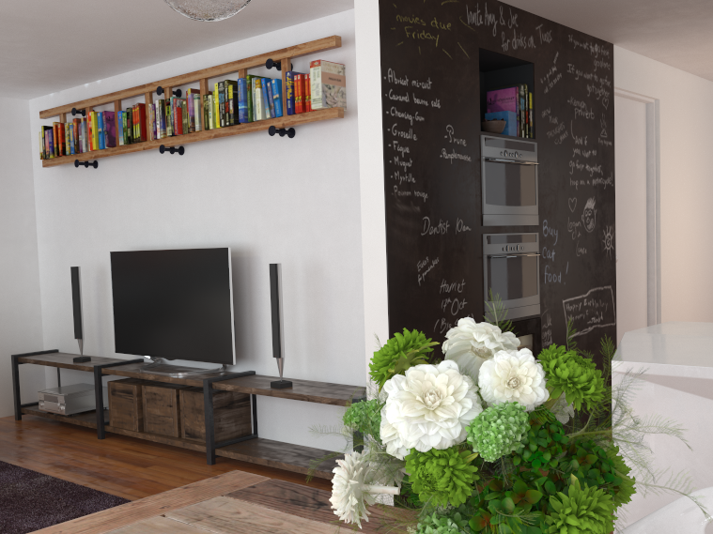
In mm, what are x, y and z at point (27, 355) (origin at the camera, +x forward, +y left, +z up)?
(6354, 2547, -683)

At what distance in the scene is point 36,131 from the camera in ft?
21.7

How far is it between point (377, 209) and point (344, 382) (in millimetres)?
1274

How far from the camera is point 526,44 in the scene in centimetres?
466

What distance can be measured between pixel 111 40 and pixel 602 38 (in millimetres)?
3038

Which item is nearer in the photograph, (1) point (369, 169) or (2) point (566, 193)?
(1) point (369, 169)

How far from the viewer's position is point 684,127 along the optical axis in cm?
659

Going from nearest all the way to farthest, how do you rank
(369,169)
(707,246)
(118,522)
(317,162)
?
(118,522) < (369,169) < (317,162) < (707,246)

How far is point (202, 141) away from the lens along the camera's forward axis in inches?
201

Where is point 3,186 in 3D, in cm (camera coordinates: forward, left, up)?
(647, 277, 63)

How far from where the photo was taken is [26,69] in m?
5.58

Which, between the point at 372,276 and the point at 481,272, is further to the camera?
the point at 481,272

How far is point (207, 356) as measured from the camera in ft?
16.7

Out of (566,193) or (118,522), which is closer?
(118,522)

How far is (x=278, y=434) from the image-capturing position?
16.3ft

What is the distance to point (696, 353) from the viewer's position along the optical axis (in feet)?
8.71

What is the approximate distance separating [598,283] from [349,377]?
6.05ft

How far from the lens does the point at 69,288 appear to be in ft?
21.0

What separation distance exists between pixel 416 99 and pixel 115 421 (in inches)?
121

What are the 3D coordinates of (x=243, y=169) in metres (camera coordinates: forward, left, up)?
(5.07, 0.69, 0.59)

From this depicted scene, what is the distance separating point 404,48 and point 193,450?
2.84 m

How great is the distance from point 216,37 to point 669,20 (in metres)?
2.65

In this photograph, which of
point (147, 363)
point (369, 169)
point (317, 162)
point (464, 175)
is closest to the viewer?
point (369, 169)
